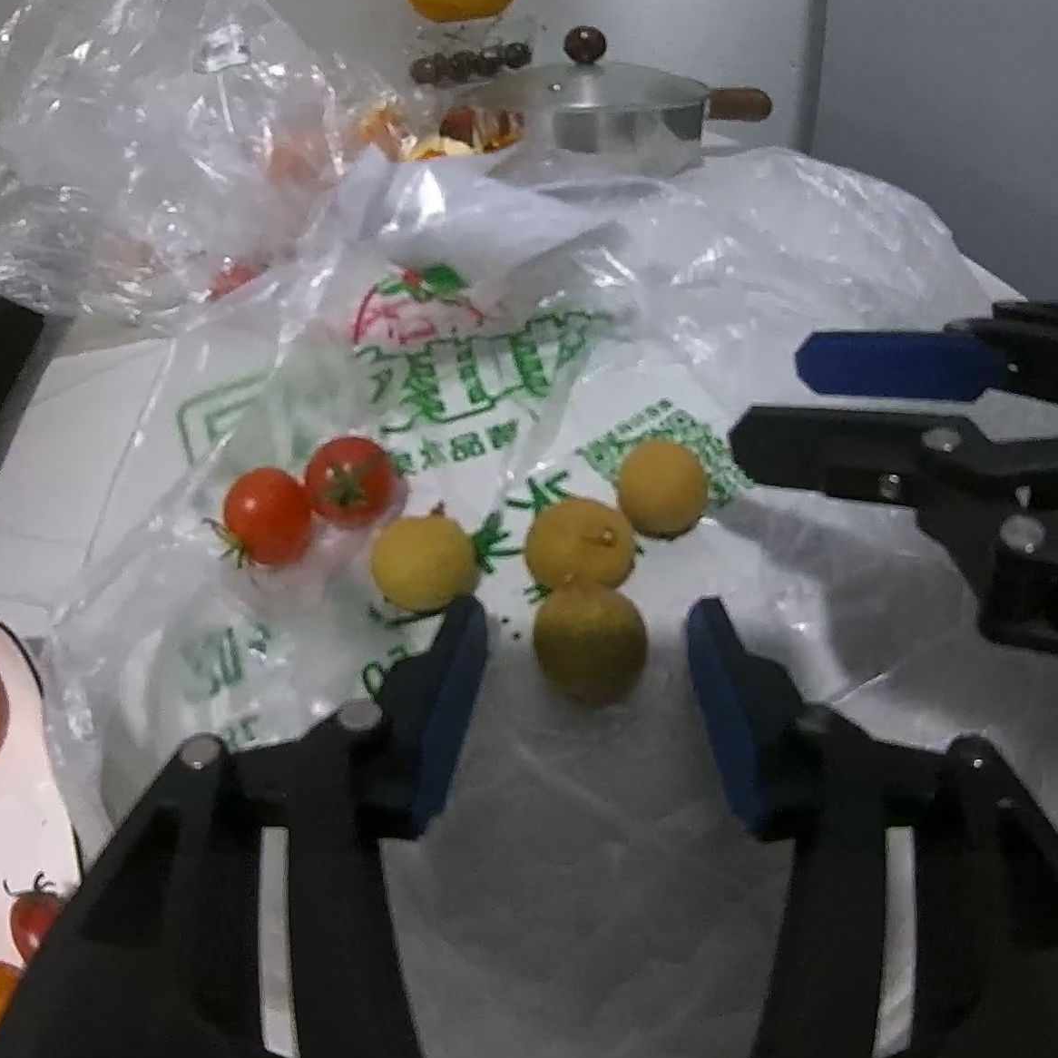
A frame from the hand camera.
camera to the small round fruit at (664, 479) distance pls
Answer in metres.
0.142 m

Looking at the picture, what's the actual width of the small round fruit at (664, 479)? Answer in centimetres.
2.4 cm

